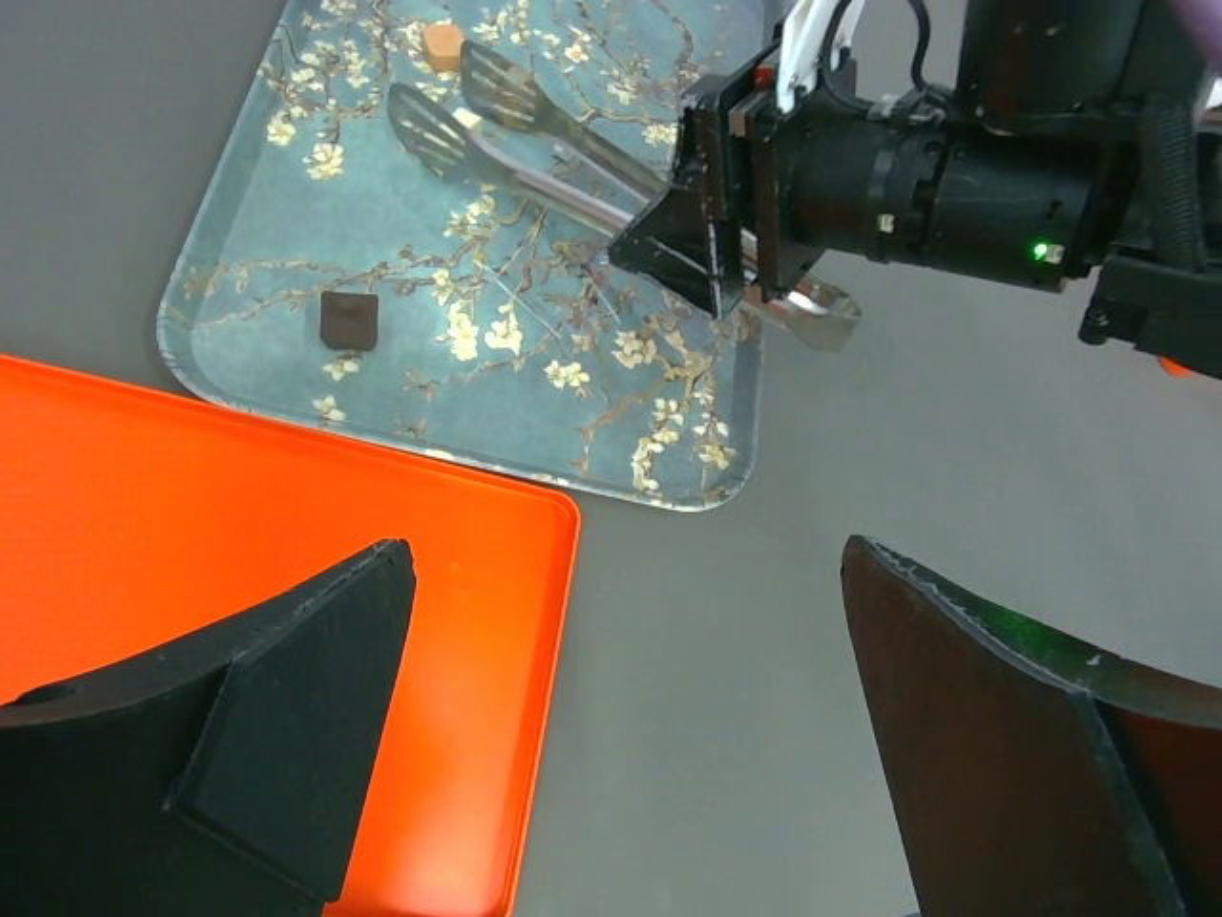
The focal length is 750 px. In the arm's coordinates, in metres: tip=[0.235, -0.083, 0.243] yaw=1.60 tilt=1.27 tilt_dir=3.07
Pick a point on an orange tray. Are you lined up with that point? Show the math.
Orange tray: pixel (142, 497)
Spot straight below the gripper: (485, 670)
Error right in the image: about -0.159 m
Error up in the image: about 0.068 m
Image right, in the arm's axes = (cos(yaw), sin(yaw)) = (cos(1.60), sin(1.60)) = (-0.029, 1.000)
Image up, in the arm's axes = (-sin(yaw), cos(yaw)) = (-1.000, -0.029)
Move = error right * image right + error up * image up = -0.159 * (-0.029, 1.000) + 0.068 * (-1.000, -0.029) = (-0.063, -0.161) m
New position = tip + move = (0.235, -0.083) + (-0.063, -0.161) = (0.172, -0.244) m
Distance to move = sqrt((-0.063)^2 + (-0.161)^2) = 0.173 m
Lined up (within 0.02 m)? 0.173 >= 0.02, so no
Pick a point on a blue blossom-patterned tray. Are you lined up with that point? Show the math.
Blue blossom-patterned tray: pixel (531, 362)
Spot straight below the gripper: (485, 670)
Error right in the image: about 0.012 m
Error up in the image: about 0.162 m
Image right, in the arm's axes = (cos(yaw), sin(yaw)) = (cos(1.60), sin(1.60)) = (-0.029, 1.000)
Image up, in the arm's axes = (-sin(yaw), cos(yaw)) = (-1.000, -0.029)
Move = error right * image right + error up * image up = 0.012 * (-0.029, 1.000) + 0.162 * (-1.000, -0.029) = (-0.162, 0.007) m
New position = tip + move = (0.235, -0.083) + (-0.162, 0.007) = (0.073, -0.076) m
Distance to move = sqrt((-0.162)^2 + 0.007^2) = 0.162 m
Lined up (within 0.02 m)? 0.162 >= 0.02, so no
